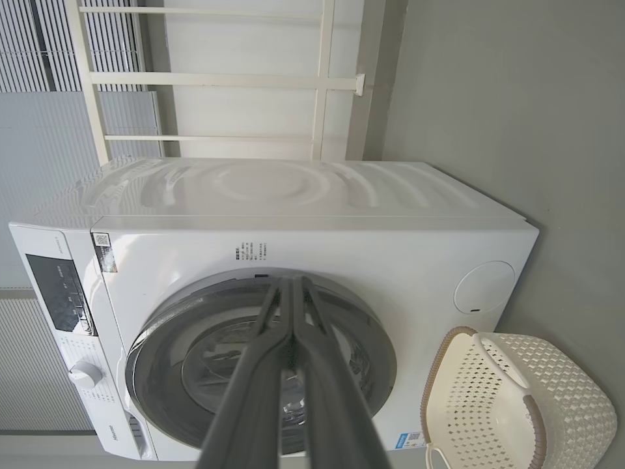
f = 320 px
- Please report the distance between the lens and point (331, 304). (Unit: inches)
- Close to 17.3 in.
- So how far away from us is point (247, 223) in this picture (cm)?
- It's 41.9 cm away.
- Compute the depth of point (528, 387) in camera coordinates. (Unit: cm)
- The camera is 37.8 cm from point (528, 387).
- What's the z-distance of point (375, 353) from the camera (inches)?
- 20.7 in or so.
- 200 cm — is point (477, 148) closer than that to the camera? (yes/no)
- Yes.
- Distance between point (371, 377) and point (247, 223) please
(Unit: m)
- approx 0.350 m
